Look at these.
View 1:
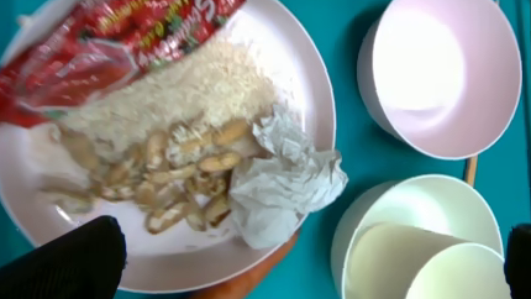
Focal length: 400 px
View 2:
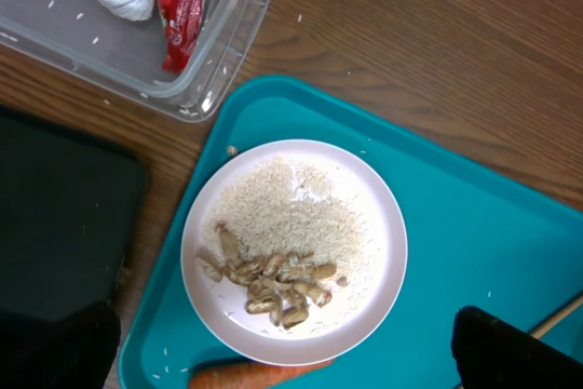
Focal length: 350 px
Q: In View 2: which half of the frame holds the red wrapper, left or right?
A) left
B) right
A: A
